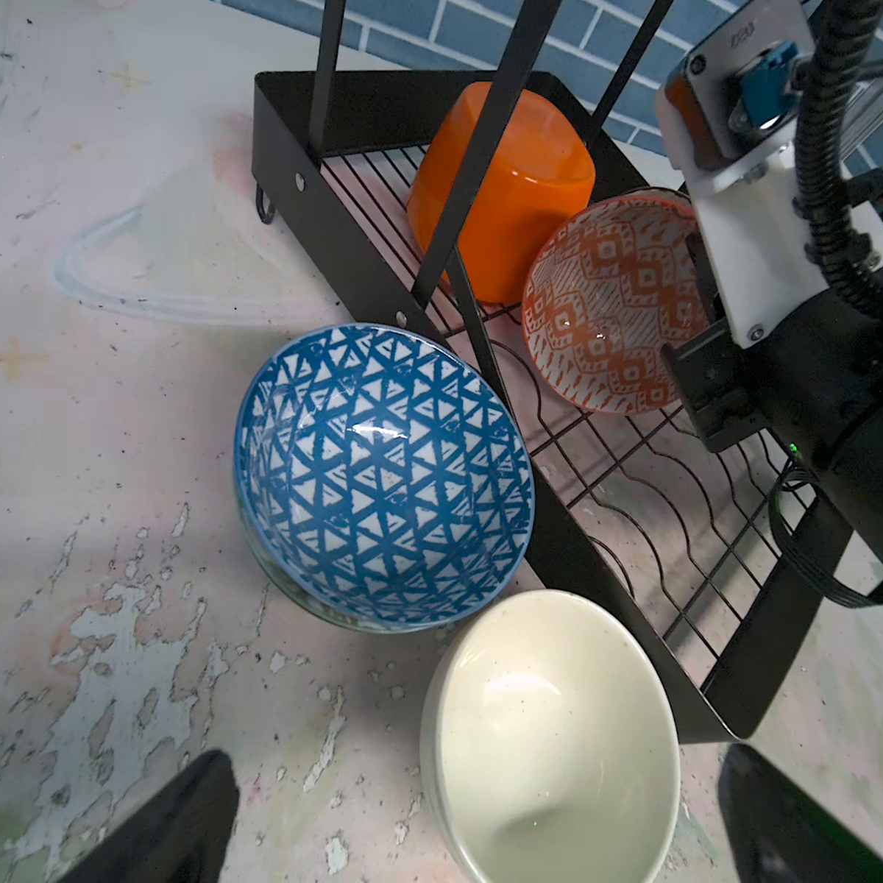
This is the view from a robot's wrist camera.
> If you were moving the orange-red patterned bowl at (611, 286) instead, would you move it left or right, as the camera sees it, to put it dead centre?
left
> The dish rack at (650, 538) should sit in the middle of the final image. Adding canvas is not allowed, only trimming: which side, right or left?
left
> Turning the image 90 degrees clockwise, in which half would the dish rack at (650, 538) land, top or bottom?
bottom
